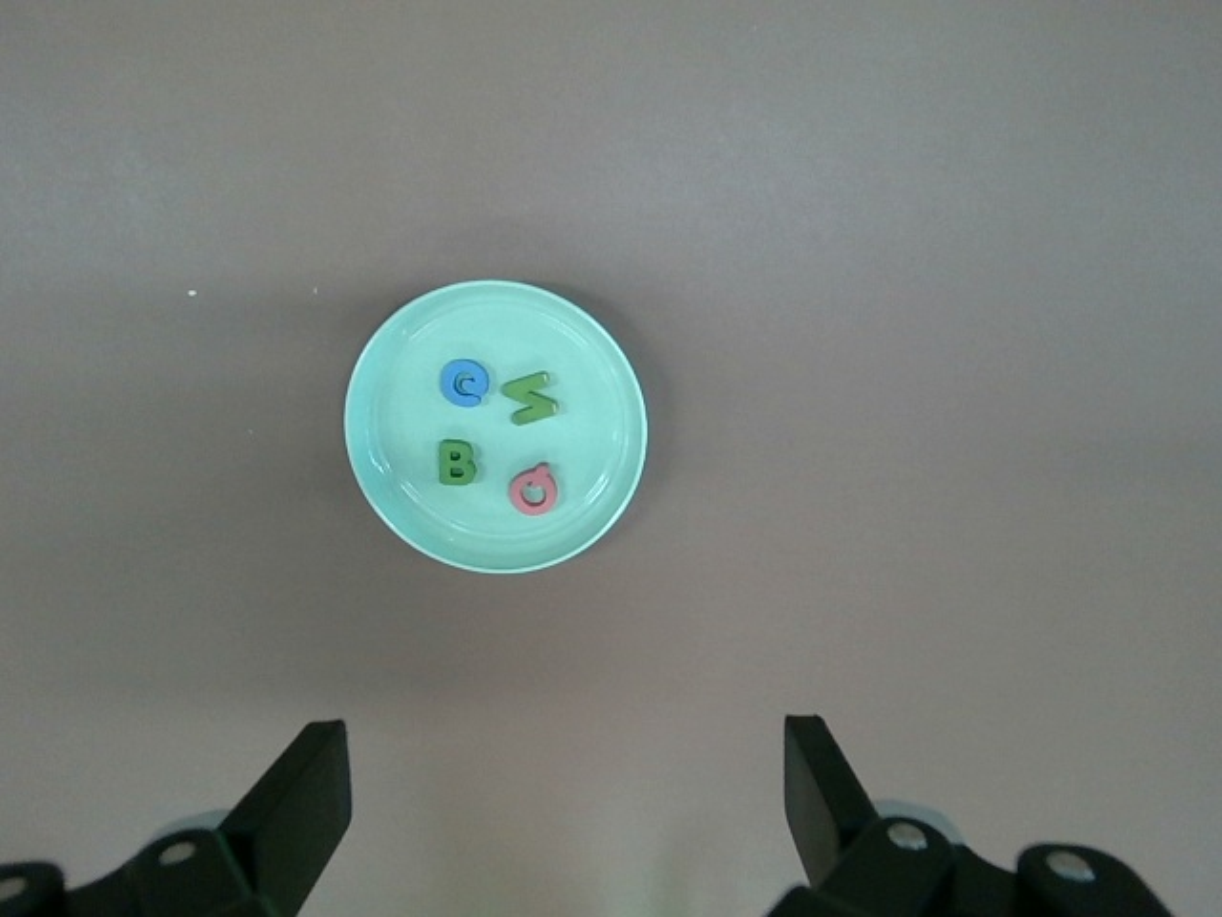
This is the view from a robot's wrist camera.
the sky blue plate breadth - 7.8 inches.
